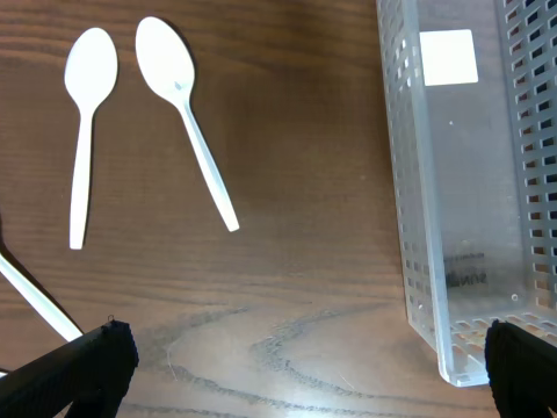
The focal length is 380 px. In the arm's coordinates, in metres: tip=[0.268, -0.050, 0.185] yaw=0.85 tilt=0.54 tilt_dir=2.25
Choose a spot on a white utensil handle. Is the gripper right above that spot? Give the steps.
White utensil handle: at (208, 168)
Where the gripper would land: (278, 272)
Gap right in the picture ≈ -0.056 m
Gap up in the picture ≈ 0.080 m
Picture right, in the arm's axes = (cos(yaw), sin(yaw)) = (cos(0.85), sin(0.85)) = (0.660, 0.751)
Picture up, in the arm's axes = (-sin(yaw), cos(yaw)) = (-0.751, 0.660)
Move = gap right × picture right + gap up × picture up = -0.056 × (0.660, 0.751) + 0.080 × (-0.751, 0.660) = (-0.097, 0.011) m
Target = tip + move = (0.268, -0.050) + (-0.097, 0.011) = (0.171, -0.039) m
Length of the move = √((-0.097)² + 0.011²) = 0.098 m
Lined up (within 0.02 m)? 0.098 ≥ 0.02, so no
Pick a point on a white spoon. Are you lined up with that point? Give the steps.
White spoon: at (92, 57)
Where the gripper would land: (278, 272)
Gap right in the picture ≈ -0.146 m
Gap up in the picture ≈ 0.163 m
Picture right, in the arm's axes = (cos(yaw), sin(yaw)) = (cos(0.85), sin(0.85)) = (0.660, 0.751)
Picture up, in the arm's axes = (-sin(yaw), cos(yaw)) = (-0.751, 0.660)
Move = gap right × picture right + gap up × picture up = -0.146 × (0.660, 0.751) + 0.163 × (-0.751, 0.660) = (-0.219, -0.002) m
Target = tip + move = (0.268, -0.050) + (-0.219, -0.002) = (0.049, -0.052) m
Length of the move = √((-0.219)² + (-0.002)²) = 0.219 m
Lined up (within 0.02 m)? 0.219 ≥ 0.02, so no
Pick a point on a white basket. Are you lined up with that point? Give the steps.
White basket: at (523, 253)
Where the gripper would land: (278, 272)
Gap right in the picture ≈ 0.201 m
Gap up in the picture ≈ 0.015 m
Picture right, in the arm's axes = (cos(yaw), sin(yaw)) = (cos(0.85), sin(0.85)) = (0.660, 0.751)
Picture up, in the arm's axes = (-sin(yaw), cos(yaw)) = (-0.751, 0.660)
Move = gap right × picture right + gap up × picture up = 0.201 × (0.660, 0.751) + 0.015 × (-0.751, 0.660) = (0.121, 0.161) m
Target = tip + move = (0.268, -0.050) + (0.121, 0.161) = (0.389, 0.111) m
Length of the move = √(0.121² + 0.161²) = 0.201 m
Lined up (within 0.02 m)? 0.201 ≥ 0.02, so no
